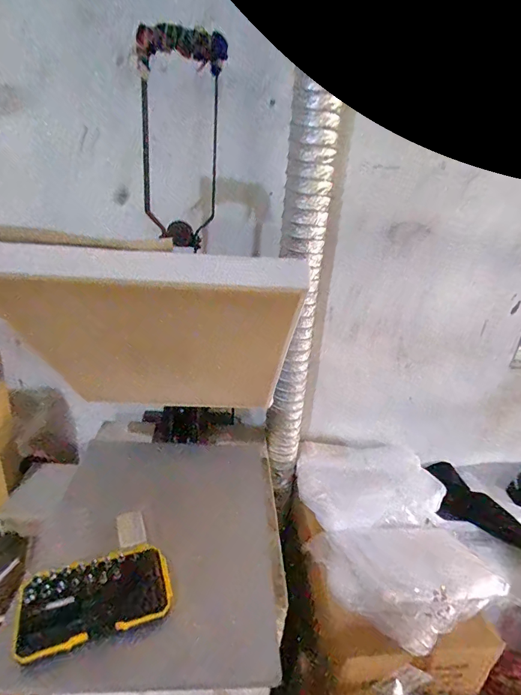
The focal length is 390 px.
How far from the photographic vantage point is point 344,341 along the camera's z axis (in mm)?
1177

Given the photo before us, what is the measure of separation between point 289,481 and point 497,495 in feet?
2.291

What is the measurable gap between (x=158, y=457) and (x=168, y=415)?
0.355 ft

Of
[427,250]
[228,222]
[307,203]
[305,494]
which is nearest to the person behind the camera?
[307,203]

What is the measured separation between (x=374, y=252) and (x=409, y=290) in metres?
0.153

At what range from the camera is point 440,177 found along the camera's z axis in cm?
94.9

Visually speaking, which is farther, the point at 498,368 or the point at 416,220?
the point at 498,368

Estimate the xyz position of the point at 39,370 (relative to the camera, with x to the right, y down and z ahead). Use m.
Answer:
(-0.601, 0.063, 1.059)

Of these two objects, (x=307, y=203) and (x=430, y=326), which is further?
(x=430, y=326)

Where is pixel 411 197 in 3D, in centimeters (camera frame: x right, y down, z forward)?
(37.9, -37.8, 97.9)

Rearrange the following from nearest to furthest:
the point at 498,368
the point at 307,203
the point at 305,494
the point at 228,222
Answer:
the point at 307,203, the point at 228,222, the point at 305,494, the point at 498,368

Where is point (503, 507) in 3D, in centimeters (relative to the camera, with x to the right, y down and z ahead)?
(78.8, 51.9, 126.4)

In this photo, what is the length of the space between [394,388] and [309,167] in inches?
28.48

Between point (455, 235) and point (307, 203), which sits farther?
point (455, 235)

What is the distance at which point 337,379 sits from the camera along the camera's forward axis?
1.232m

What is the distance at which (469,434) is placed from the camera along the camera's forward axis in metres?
1.385

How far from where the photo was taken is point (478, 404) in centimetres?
133.1

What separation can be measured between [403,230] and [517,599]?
110.6cm

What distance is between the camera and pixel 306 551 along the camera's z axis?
1.029 meters

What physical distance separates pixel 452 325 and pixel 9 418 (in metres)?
1.250

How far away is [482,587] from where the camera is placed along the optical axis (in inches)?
33.88

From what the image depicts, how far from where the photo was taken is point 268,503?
0.982 metres

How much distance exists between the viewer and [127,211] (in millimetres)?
1001
